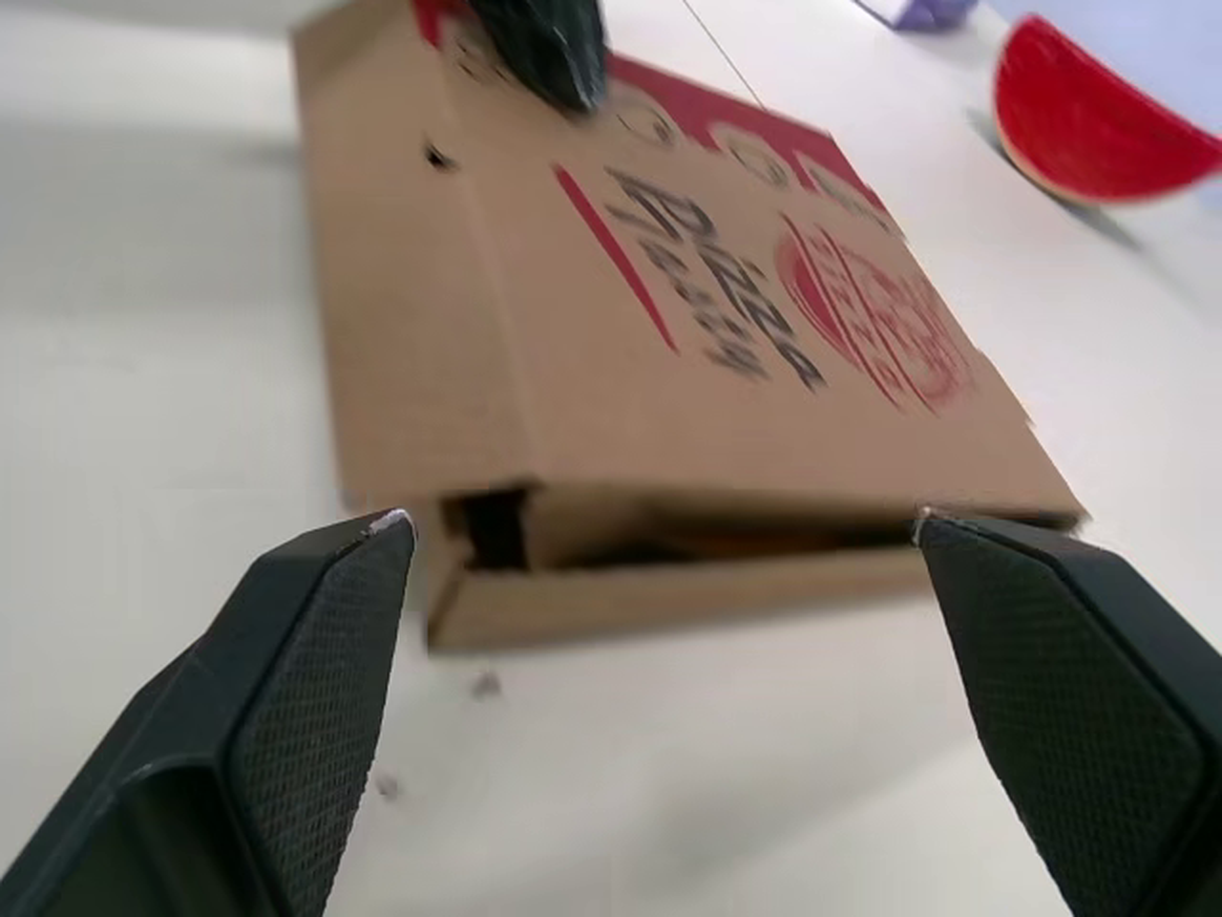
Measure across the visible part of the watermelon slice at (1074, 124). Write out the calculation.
Real size ≈ 12.1 cm
Edge pixels: (998, 72), (1172, 190)
Apparent size = √((1172 - 998)² + (190 - 72)²) = 210 px
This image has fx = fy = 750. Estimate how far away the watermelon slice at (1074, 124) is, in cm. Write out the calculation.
Depth = focal length × real size / apparent size = 750 × 12.1 / 210 = 43.2 cm
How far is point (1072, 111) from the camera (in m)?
0.42
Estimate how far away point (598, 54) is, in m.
0.21
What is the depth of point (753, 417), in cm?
16.9
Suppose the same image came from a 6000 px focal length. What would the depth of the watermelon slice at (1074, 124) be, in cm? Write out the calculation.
Depth = focal length × real size / apparent size = 6000 × 12.1 / 210 = 345.7 cm
